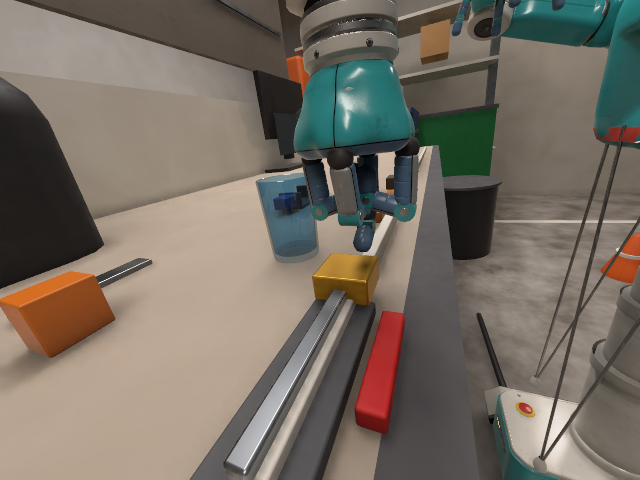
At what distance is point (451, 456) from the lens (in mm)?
112

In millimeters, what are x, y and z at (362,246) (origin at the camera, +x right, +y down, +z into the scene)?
(34, 5, 208)

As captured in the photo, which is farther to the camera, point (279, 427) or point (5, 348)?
point (5, 348)

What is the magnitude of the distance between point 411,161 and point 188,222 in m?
0.555

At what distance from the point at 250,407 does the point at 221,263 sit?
238mm

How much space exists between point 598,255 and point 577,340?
1190mm

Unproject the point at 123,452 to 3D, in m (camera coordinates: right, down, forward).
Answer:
(-0.100, 0.108, 0.131)

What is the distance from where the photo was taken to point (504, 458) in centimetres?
75.8

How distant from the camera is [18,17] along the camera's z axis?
1.795 meters

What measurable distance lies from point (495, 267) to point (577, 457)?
1.568 m

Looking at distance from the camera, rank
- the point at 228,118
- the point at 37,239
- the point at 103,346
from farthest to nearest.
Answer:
the point at 228,118 > the point at 37,239 > the point at 103,346

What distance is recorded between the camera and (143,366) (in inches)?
7.29

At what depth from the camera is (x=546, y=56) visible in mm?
3158

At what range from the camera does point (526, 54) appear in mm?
3217

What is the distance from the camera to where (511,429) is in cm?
75.1

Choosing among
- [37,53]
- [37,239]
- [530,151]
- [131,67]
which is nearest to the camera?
[37,239]

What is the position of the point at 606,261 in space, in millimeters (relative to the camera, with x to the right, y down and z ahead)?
(2132, 160, 1915)

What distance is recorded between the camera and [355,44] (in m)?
0.139

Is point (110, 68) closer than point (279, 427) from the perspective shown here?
No

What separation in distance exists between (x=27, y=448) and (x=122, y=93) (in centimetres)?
103.5

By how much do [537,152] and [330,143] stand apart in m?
4.647

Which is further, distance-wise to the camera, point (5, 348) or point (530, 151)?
point (530, 151)

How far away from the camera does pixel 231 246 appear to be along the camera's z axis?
0.401 m
